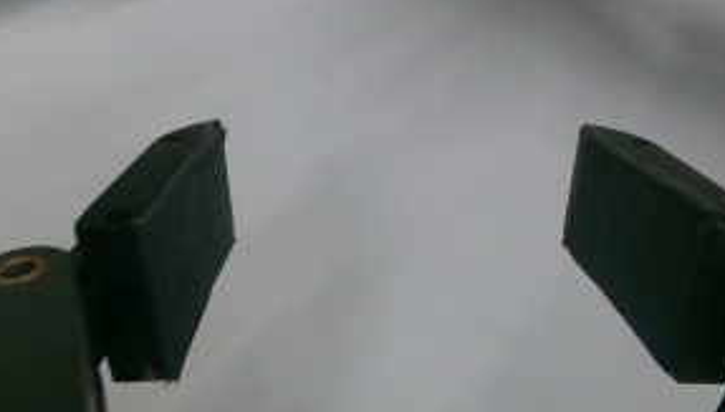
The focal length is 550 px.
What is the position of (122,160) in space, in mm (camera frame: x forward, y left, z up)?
(174, 77, 15)

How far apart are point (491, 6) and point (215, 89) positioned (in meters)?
0.143

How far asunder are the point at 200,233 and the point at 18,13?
0.154 m

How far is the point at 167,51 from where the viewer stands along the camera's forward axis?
0.653 feet

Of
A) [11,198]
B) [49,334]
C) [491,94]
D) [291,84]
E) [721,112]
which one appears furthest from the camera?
[721,112]

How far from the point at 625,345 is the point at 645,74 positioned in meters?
0.146

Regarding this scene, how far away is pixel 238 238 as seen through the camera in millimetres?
172

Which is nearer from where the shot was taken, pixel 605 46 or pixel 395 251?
pixel 395 251

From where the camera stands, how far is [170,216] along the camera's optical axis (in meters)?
0.081

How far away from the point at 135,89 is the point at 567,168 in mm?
168

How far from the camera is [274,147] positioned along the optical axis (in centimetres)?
19.2

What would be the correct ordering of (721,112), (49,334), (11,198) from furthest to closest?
(721,112)
(11,198)
(49,334)

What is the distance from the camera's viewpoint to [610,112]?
0.246 meters

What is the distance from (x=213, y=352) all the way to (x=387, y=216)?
72 millimetres

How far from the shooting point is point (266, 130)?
194mm

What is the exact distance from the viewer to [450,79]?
0.754 feet

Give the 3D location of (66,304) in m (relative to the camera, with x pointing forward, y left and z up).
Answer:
(0.067, 0.036, -0.012)

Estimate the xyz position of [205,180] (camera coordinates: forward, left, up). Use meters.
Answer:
(0.094, 0.027, 0.004)

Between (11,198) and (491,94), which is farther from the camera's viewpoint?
(491,94)

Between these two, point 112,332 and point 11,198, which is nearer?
point 112,332

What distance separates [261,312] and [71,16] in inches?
5.11

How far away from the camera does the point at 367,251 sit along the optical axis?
182 mm

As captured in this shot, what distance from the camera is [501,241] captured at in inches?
7.75
